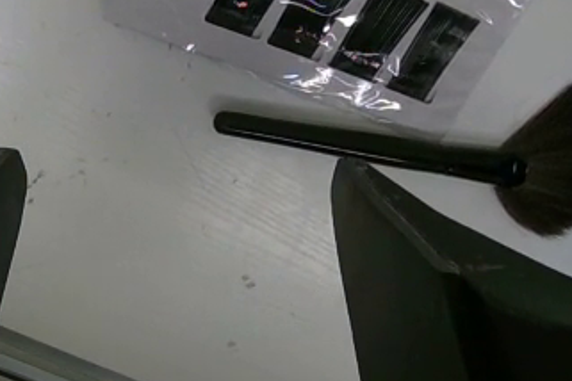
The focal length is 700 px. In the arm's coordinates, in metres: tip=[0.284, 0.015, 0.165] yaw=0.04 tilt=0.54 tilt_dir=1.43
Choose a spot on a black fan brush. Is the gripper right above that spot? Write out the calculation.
Black fan brush: pixel (544, 171)
Where the gripper would land: (150, 3)
Offset right in the picture ≈ 0.186 m
Offset up in the picture ≈ -0.084 m
Picture right, in the arm's axes = (cos(yaw), sin(yaw)) = (cos(0.04), sin(0.04)) = (0.999, 0.040)
Picture up, in the arm's axes = (-sin(yaw), cos(yaw)) = (-0.040, 0.999)
Move = offset right · picture right + offset up · picture up = 0.186 · (0.999, 0.040) + (-0.084) · (-0.040, 0.999) = (0.189, -0.076) m
Goal = tip + move = (0.284, 0.015) + (0.189, -0.076) = (0.473, -0.061) m
Length of the move = √(0.189² + (-0.076)²) = 0.204 m
Lined up (within 0.02 m)? 0.204 ≥ 0.02, so no
